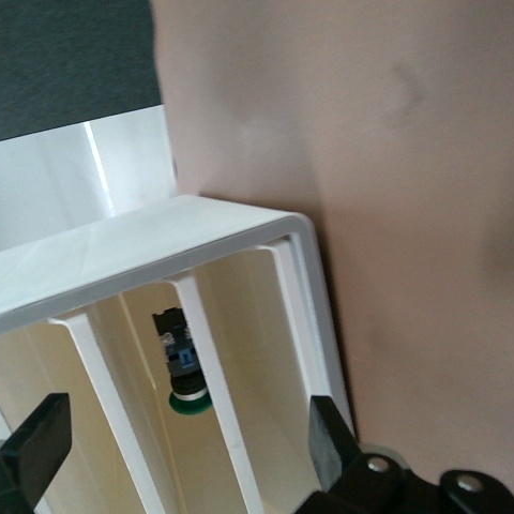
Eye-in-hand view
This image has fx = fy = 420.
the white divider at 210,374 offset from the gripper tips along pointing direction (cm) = 10.4
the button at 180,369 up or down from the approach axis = down
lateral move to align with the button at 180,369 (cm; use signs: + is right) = -1.5
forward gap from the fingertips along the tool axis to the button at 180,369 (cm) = 13.5
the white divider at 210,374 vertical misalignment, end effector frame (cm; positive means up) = -2.0
